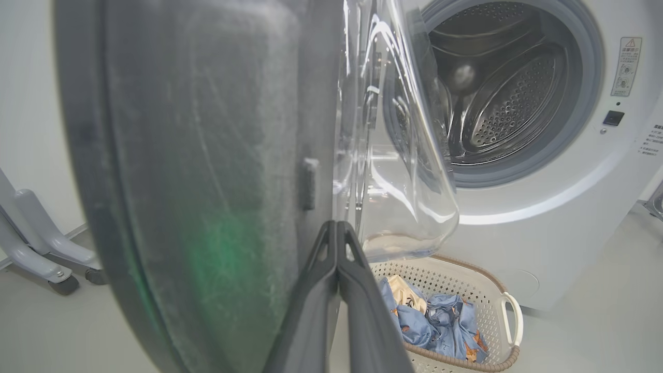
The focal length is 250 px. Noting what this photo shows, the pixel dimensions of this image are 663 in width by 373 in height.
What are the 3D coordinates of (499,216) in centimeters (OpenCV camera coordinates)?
(30.5, 3.2, 45.9)

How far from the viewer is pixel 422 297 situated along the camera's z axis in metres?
0.516

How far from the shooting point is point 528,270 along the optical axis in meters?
0.482

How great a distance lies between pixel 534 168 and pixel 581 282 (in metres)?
0.462

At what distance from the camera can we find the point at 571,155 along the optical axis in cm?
38.7

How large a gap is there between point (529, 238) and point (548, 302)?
0.588 feet

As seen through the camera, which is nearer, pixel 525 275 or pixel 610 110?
pixel 610 110

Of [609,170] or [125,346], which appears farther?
[125,346]

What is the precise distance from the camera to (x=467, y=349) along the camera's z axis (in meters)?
0.414

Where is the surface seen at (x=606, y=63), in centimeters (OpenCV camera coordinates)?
(37.7, -18.7, 32.3)

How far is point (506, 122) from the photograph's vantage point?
0.625 metres

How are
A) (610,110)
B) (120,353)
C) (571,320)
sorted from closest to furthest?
(610,110) < (120,353) < (571,320)

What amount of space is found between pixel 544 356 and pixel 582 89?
0.486 m

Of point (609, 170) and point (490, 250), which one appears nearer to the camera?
point (609, 170)

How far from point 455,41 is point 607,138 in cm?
37.4

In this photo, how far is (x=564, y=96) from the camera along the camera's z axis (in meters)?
0.364

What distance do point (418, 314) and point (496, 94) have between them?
1.807ft

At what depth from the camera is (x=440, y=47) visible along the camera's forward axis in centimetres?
59.3

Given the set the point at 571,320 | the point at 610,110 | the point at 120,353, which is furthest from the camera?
the point at 571,320

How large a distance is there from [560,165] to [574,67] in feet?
0.478

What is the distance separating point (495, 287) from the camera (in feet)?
1.520

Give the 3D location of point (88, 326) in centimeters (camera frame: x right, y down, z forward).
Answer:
(-50.3, 26.3, 49.4)

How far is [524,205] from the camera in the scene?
1.442ft
